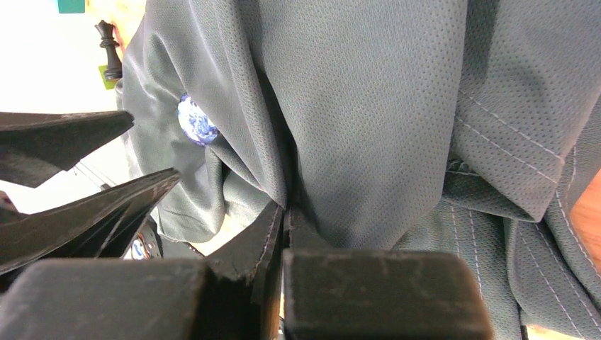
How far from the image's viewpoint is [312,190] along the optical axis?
0.385ft

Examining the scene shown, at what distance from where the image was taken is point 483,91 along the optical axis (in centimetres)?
8.2

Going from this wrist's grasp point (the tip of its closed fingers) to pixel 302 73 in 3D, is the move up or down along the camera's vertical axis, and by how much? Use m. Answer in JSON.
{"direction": "up", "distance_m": 0.050}

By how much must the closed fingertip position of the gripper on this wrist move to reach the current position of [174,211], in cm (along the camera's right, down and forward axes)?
(-9.5, 1.8, 10.1)

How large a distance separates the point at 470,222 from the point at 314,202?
0.067m

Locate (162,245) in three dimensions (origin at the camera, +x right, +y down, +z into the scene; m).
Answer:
(-0.205, 0.118, 0.461)

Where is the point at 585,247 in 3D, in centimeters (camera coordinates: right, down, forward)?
(10.3, 2.8, 10.8)

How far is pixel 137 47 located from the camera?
217 millimetres

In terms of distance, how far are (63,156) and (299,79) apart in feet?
0.582

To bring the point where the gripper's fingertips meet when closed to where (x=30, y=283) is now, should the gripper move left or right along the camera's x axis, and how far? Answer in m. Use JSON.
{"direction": "left", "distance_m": 0.023}

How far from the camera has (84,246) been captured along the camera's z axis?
0.533ft

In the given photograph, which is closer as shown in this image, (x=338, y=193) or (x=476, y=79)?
(x=476, y=79)

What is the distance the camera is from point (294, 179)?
125 millimetres

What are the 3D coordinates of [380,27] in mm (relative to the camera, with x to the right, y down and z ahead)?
(23, -39, 85)

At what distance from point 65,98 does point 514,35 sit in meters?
0.647

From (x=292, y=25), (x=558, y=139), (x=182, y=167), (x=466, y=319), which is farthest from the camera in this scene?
(x=182, y=167)

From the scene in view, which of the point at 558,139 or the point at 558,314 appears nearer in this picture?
the point at 558,139

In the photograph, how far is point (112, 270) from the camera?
0.110 ft

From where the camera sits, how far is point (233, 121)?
0.146 m

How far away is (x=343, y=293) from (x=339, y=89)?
0.078m

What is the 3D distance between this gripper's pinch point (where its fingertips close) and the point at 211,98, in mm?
71

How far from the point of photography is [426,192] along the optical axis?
0.099m

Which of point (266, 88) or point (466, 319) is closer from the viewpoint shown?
point (466, 319)

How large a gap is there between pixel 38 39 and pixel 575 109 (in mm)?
676

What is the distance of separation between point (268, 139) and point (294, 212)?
0.099ft

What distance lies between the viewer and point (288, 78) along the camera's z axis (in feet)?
0.347

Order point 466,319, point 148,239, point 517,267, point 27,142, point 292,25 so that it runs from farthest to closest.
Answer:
point 148,239
point 27,142
point 517,267
point 292,25
point 466,319
